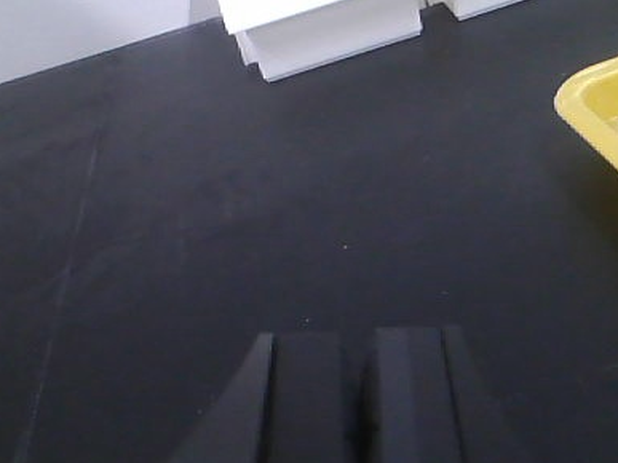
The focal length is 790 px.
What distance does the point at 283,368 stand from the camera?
0.107 meters

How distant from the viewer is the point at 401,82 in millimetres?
553

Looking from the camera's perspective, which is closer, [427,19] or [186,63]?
[427,19]

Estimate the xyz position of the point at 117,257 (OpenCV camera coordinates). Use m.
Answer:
(-0.113, 0.015, 0.475)

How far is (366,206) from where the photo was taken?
1.442ft

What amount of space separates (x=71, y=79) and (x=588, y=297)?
577mm

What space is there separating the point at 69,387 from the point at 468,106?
0.947 ft

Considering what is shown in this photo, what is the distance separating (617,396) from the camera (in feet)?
0.949

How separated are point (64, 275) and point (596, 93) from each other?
321 millimetres

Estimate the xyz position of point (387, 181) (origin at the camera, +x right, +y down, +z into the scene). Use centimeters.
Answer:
(4.6, -2.9, 45.5)

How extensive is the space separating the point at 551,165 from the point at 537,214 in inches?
1.76

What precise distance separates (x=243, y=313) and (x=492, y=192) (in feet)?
0.478

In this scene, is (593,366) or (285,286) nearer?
(593,366)

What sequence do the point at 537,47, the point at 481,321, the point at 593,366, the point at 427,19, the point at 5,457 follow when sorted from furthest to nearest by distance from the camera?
the point at 427,19
the point at 537,47
the point at 5,457
the point at 481,321
the point at 593,366

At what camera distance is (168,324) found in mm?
408

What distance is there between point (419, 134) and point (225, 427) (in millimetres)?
410

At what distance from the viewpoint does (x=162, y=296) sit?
431mm

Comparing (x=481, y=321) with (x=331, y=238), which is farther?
(x=331, y=238)

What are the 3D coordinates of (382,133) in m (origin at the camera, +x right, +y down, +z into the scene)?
(0.048, -0.063, 0.503)

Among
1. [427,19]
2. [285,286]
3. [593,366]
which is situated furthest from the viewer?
[427,19]

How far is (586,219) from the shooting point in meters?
0.374

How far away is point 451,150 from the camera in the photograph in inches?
18.17

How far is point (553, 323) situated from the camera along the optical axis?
0.327 metres
